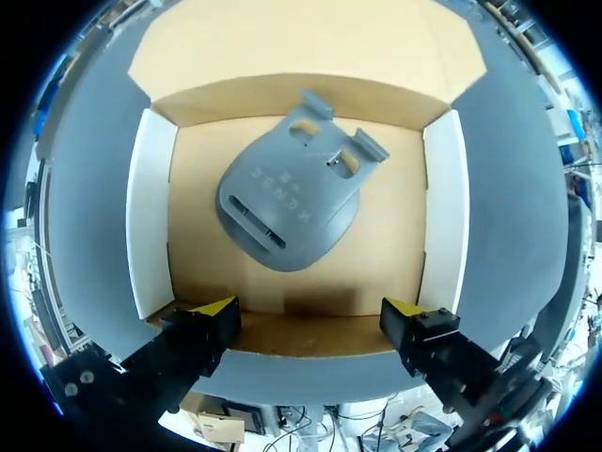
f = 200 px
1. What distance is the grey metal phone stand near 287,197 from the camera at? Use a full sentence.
The camera sees the grey metal phone stand near 287,197 at a depth of 117mm.
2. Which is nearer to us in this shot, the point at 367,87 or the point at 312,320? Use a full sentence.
Depth-wise, of the point at 367,87 and the point at 312,320, the nearer is the point at 367,87.
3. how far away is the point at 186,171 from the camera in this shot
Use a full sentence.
In camera coordinates, the point at 186,171 has a depth of 133mm.
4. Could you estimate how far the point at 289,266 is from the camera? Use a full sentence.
The estimated depth of the point at 289,266 from the camera is 127mm.
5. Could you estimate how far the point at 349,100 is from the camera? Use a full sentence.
The camera sees the point at 349,100 at a depth of 107mm.
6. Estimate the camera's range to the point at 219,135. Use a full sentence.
In this image, the depth of the point at 219,135 is roughly 131mm.
